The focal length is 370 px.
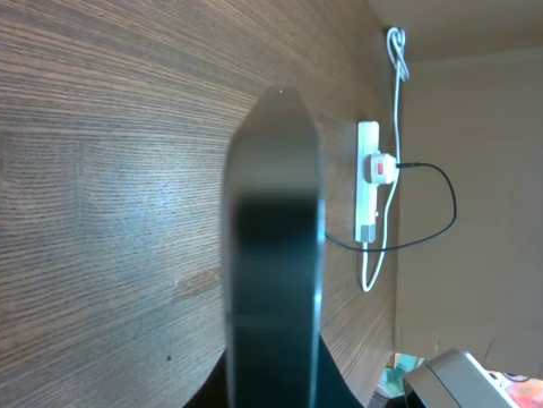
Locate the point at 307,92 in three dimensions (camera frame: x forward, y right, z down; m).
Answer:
(0.423, 0.041, -0.128)

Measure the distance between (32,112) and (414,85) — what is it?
0.918m

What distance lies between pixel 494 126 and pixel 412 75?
0.231 metres

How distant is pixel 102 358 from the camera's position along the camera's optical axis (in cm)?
20.1

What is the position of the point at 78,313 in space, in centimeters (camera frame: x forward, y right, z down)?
(18.8, -9.8, 5.6)

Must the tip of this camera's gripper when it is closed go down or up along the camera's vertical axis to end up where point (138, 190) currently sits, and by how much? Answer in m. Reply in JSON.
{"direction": "up", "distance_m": 0.042}

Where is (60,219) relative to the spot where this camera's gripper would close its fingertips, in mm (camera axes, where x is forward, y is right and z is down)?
(84, -103, -27)

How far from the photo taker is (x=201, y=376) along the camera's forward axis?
0.902ft

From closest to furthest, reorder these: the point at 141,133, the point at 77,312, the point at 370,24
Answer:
the point at 77,312, the point at 141,133, the point at 370,24

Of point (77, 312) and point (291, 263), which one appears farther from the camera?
point (77, 312)

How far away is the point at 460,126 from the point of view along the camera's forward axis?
87.0 cm

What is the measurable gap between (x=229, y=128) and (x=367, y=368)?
2.035 feet

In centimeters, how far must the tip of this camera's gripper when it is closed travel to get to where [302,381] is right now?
3.9

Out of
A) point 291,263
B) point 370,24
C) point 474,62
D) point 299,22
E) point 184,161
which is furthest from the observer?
point 474,62

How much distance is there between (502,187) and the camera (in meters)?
0.831

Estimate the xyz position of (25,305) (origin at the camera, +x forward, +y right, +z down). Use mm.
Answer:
(166, -111, 46)

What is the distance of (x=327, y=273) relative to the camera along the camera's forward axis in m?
0.497

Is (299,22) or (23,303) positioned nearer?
(23,303)

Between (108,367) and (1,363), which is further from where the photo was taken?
(108,367)

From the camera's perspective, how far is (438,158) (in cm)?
89.4

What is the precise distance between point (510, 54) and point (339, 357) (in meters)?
0.769

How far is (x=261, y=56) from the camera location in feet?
1.099

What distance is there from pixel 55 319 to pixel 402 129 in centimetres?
90.5

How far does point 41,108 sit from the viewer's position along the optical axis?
0.170m

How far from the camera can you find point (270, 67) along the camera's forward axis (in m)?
0.350

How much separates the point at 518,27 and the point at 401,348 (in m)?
0.783

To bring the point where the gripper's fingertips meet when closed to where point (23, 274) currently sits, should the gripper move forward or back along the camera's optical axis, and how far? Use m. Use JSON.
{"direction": "forward", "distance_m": 0.069}
